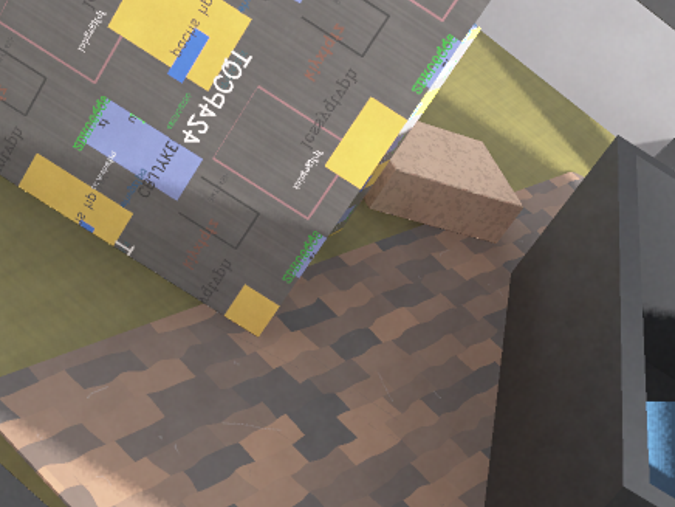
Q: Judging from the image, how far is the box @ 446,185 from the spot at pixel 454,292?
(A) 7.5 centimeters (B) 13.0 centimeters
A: (A) 7.5 centimeters
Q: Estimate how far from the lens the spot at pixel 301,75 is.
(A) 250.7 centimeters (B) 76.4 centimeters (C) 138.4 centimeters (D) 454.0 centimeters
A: (B) 76.4 centimeters
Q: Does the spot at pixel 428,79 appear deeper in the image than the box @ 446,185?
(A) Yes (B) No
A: (B) No
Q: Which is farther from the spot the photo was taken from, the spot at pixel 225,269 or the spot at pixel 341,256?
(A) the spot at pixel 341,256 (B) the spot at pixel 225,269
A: (A) the spot at pixel 341,256
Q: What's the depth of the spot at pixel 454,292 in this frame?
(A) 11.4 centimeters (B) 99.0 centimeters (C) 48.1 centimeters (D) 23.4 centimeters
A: (B) 99.0 centimeters
